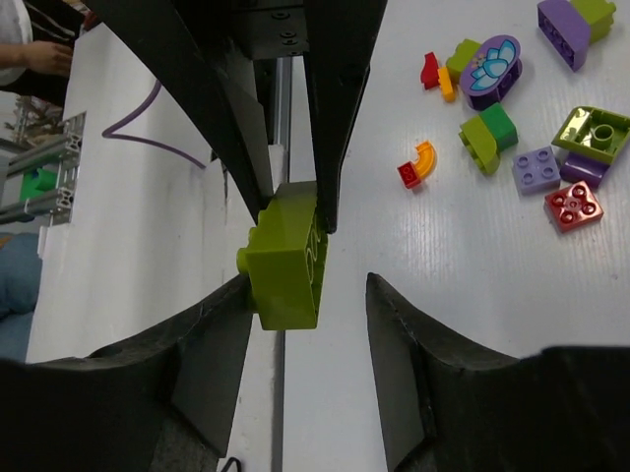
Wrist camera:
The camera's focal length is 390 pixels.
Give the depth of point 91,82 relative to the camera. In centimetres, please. About 82 cm from the camera.
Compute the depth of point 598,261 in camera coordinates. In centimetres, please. It's 31 cm away.
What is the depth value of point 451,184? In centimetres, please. About 39 cm from the camera.
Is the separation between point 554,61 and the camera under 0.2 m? no
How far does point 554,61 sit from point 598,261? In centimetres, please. Roughly 19 cm in a straight line.
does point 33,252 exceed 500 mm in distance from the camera yes
